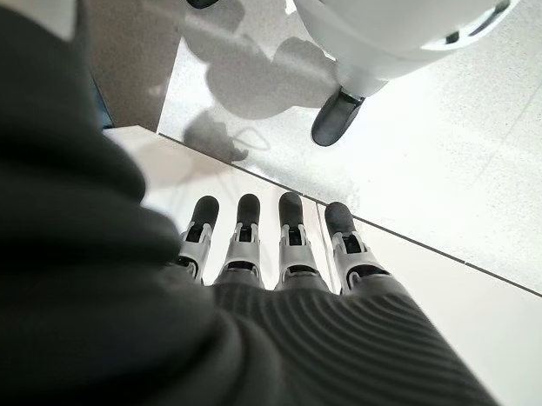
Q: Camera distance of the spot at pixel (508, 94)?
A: Close to 54.5 centimeters.
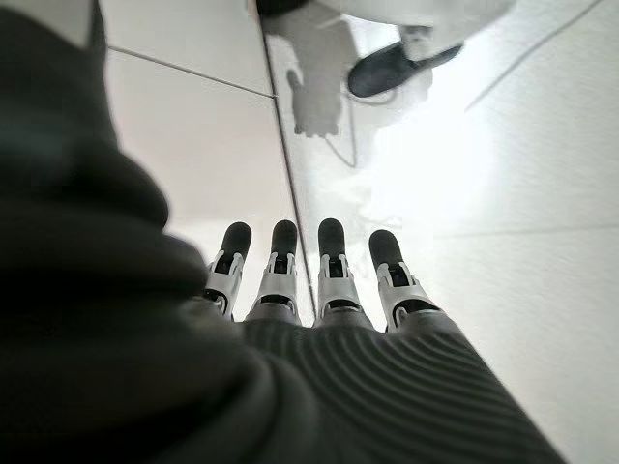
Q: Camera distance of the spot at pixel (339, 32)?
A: Close to 51.8 centimeters.
